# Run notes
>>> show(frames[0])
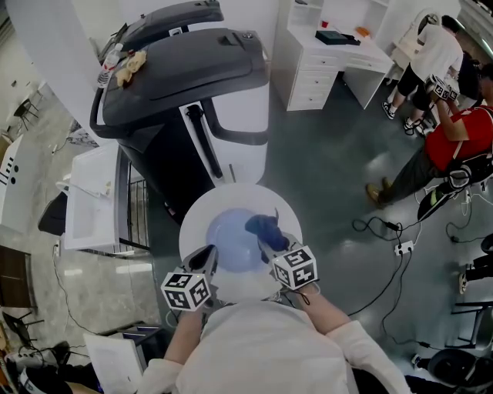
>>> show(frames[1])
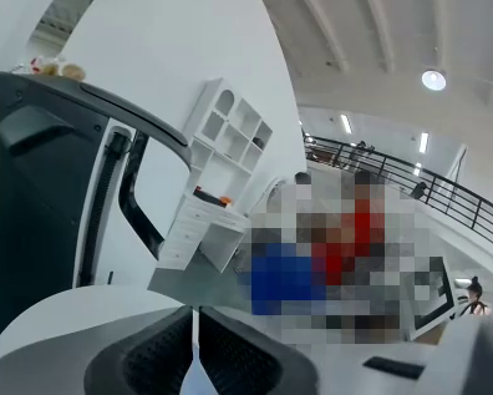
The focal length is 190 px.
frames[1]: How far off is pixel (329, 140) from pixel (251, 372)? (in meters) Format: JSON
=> {"answer_m": 6.6}
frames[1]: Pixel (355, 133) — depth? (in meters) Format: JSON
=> {"answer_m": 5.7}
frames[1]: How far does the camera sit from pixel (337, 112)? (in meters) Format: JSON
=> {"answer_m": 5.4}
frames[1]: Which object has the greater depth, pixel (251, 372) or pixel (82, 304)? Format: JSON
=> {"answer": "pixel (82, 304)"}
